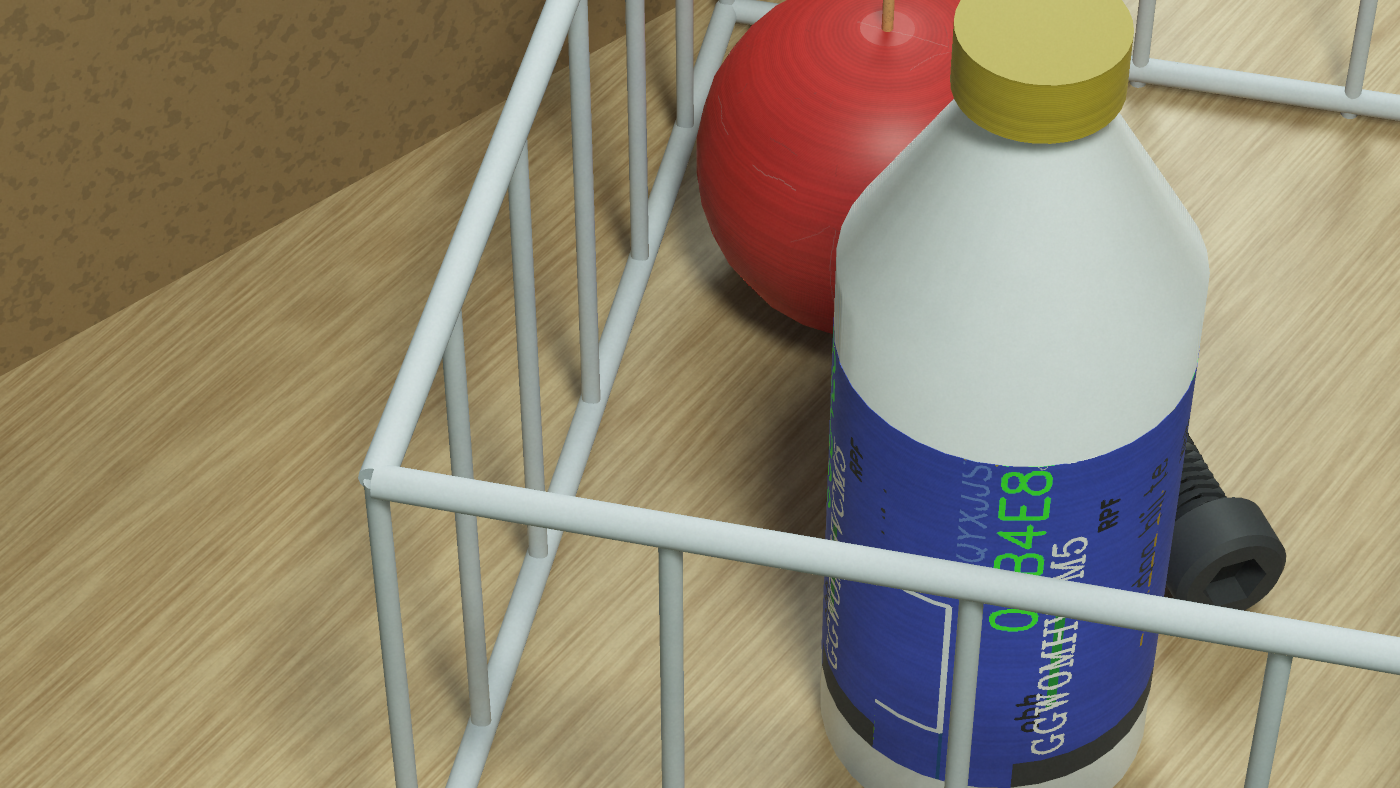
Of the bottle near <1010, 405> and the spot at <499, 296>, the camera is farther from the spot at <499, 296>.
In this image, the depth of the spot at <300, 503> is roughly 760 millimeters.
The real-world distance between the spot at <499, 296> and the spot at <35, 246> is approximately 105 millimeters.
From the look of it, the spot at <747, 395> is 781 millimeters from the camera.
